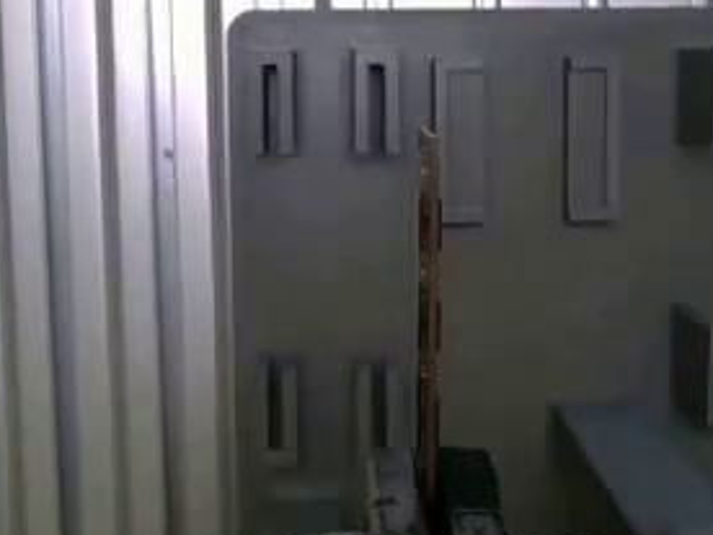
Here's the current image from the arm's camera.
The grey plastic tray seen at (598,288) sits 37.4 cm from the camera.
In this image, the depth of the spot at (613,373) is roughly 38.0 cm.
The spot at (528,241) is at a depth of 37.0 cm.
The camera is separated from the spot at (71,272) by 37.8 cm.
